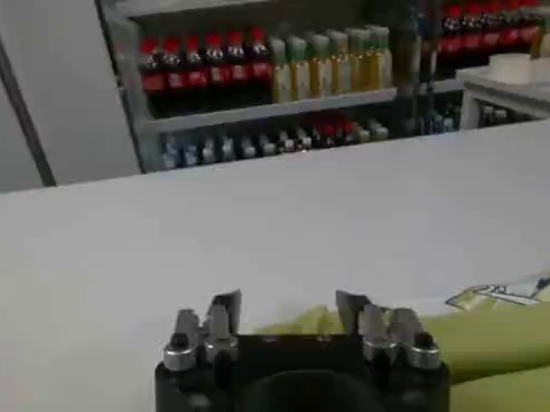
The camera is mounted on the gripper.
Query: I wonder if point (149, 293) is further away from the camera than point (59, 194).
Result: no
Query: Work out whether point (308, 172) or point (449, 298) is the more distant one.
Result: Point (308, 172) is the farther one.
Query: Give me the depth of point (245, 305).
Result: Depth: 12.2 inches.
